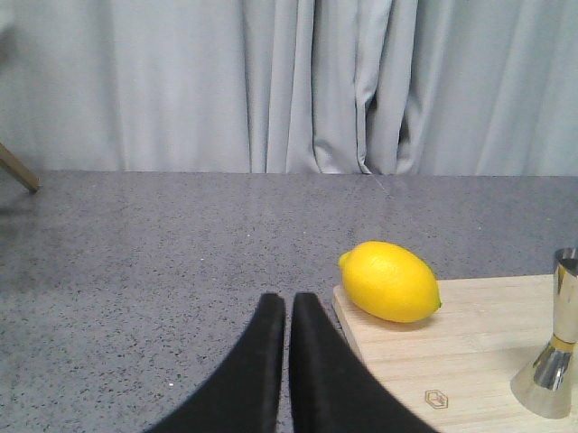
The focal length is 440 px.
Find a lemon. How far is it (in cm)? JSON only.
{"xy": [390, 280], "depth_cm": 36.8}
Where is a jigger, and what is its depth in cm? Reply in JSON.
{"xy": [557, 362], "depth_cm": 31.4}
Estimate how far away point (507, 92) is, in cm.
73.9
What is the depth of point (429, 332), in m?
0.39
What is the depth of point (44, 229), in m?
0.53
